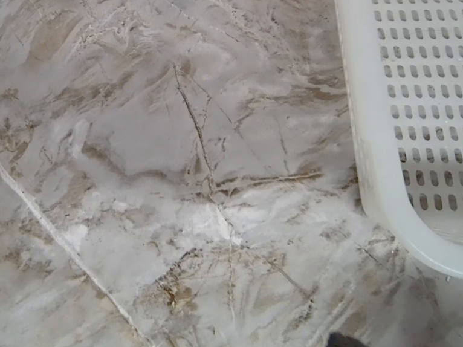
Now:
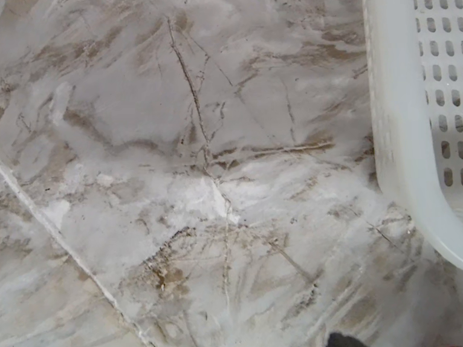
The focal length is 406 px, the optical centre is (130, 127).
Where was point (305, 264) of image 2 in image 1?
[302, 281]
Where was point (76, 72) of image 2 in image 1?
[93, 111]
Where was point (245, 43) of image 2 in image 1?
[241, 86]
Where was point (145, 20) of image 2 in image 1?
[153, 66]
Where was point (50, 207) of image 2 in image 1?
[69, 231]
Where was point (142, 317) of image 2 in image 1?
[155, 332]
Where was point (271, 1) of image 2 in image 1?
[263, 50]
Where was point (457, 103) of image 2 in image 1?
[427, 138]
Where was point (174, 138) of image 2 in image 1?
[181, 169]
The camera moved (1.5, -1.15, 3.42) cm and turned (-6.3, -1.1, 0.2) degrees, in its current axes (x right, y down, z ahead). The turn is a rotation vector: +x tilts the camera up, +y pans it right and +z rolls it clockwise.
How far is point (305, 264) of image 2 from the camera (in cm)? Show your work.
Same point in image 1: (302, 281)
Lens distortion: small, but non-square pixels can throw off triangulation
Estimated depth ≈ 24.7 cm
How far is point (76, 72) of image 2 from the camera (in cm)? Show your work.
Same point in image 1: (93, 111)
Lens distortion: small
Corrected for the turn = (93, 111) rotated by (6.3, 1.1, -0.2) degrees = (100, 66)
Parallax in x = 100 − 76 = 24 px
Pixels from centre = 100 − 130 = -30 px
Depth = (focal length × move right − pixels from centre × move ahead) ÷ parallax = (406 × 1.5 − (-30) × 3.42) ÷ 24 = (609 − (-102.6)) ÷ 24 = 711.6 ÷ 24 = 29.7 cm
